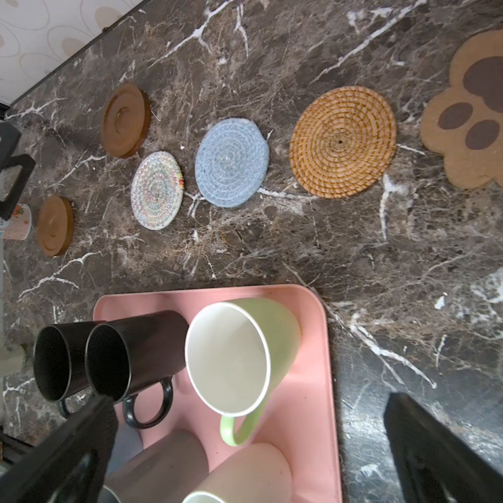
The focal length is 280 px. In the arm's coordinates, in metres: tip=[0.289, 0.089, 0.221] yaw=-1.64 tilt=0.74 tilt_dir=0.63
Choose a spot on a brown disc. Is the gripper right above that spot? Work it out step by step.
Brown disc: at (344, 133)
Where the gripper would land: (356, 319)
Error right in the image: about -0.005 m
Error up in the image: about 0.174 m
Image right, in the arm's axes = (cos(yaw), sin(yaw)) = (cos(-1.64), sin(-1.64)) = (-0.069, -0.998)
Image up, in the arm's axes = (-sin(yaw), cos(yaw)) = (0.998, -0.069)
Move = error right * image right + error up * image up = -0.005 * (-0.069, -0.998) + 0.174 * (0.998, -0.069) = (0.174, -0.007) m
New position = tip + move = (0.289, 0.089) + (0.174, -0.007) = (0.463, 0.082) m
Distance to move = sqrt(0.174^2 + (-0.007)^2) = 0.174 m
Lined up (within 0.02 m)? 0.174 >= 0.02, so no
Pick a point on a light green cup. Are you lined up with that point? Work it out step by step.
Light green cup: at (244, 336)
Where the gripper would land: (356, 319)
Error right in the image: about -0.102 m
Error up in the image: about -0.018 m
Image right, in the arm's axes = (cos(yaw), sin(yaw)) = (cos(-1.64), sin(-1.64)) = (-0.069, -0.998)
Image up, in the arm's axes = (-sin(yaw), cos(yaw)) = (0.998, -0.069)
Move = error right * image right + error up * image up = -0.102 * (-0.069, -0.998) + (-0.018) * (0.998, -0.069) = (-0.011, 0.103) m
New position = tip + move = (0.289, 0.089) + (-0.011, 0.103) = (0.278, 0.192) m
Distance to move = sqrt((-0.011)^2 + 0.103^2) = 0.104 m
Lined up (within 0.02 m)? 0.104 >= 0.02, so no
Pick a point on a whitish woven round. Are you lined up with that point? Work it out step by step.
Whitish woven round: at (157, 185)
Where the gripper would land: (356, 319)
Error right in the image: about -0.270 m
Error up in the image: about 0.161 m
Image right, in the arm's axes = (cos(yaw), sin(yaw)) = (cos(-1.64), sin(-1.64)) = (-0.069, -0.998)
Image up, in the arm's axes = (-sin(yaw), cos(yaw)) = (0.998, -0.069)
Move = error right * image right + error up * image up = -0.270 * (-0.069, -0.998) + 0.161 * (0.998, -0.069) = (0.179, 0.258) m
New position = tip + move = (0.289, 0.089) + (0.179, 0.258) = (0.468, 0.347) m
Distance to move = sqrt(0.179^2 + 0.258^2) = 0.314 m
Lined up (within 0.02 m)? 0.314 >= 0.02, so no
